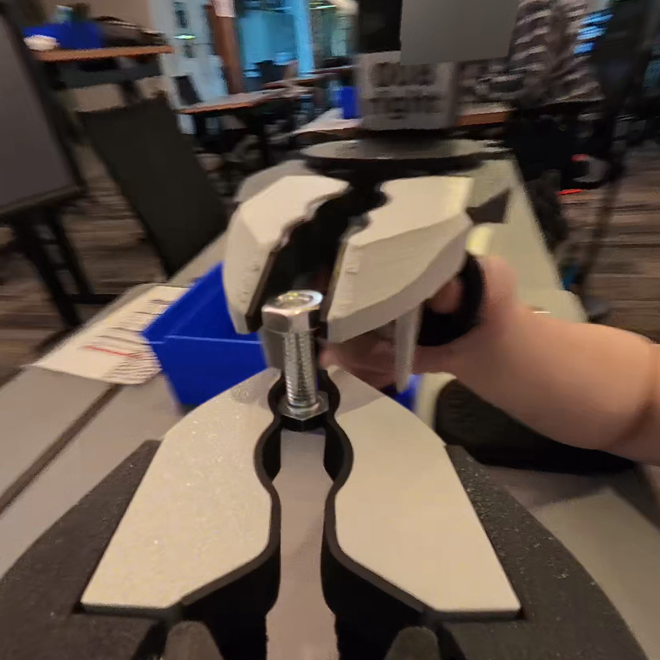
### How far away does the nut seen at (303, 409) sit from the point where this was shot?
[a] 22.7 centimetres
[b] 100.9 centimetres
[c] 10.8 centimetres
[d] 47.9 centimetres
[c] 10.8 centimetres

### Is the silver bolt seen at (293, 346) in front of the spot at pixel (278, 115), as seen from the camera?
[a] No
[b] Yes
[b] Yes

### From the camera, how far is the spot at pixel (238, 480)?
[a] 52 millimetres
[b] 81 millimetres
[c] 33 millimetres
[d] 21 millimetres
[b] 81 millimetres

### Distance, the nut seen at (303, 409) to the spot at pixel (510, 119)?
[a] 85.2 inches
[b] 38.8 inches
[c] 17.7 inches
[a] 85.2 inches

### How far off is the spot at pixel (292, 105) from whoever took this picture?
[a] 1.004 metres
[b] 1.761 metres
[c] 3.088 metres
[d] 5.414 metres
[d] 5.414 metres

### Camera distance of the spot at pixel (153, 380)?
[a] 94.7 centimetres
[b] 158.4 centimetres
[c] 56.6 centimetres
[c] 56.6 centimetres

